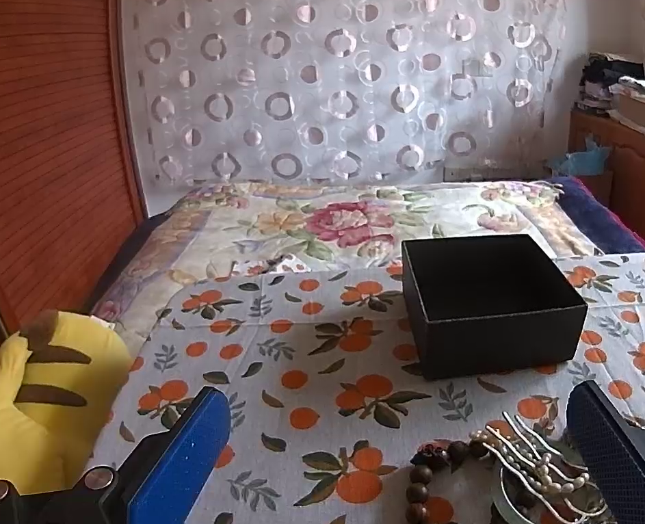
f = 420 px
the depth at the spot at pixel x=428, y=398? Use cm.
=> About 28.9 cm.
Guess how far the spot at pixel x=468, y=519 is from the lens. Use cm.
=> About 19.8 cm.
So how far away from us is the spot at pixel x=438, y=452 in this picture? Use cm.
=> About 23.3 cm.
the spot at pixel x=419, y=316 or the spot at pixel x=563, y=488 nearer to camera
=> The spot at pixel x=563, y=488.
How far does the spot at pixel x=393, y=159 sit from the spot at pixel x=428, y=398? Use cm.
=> About 202.0 cm.
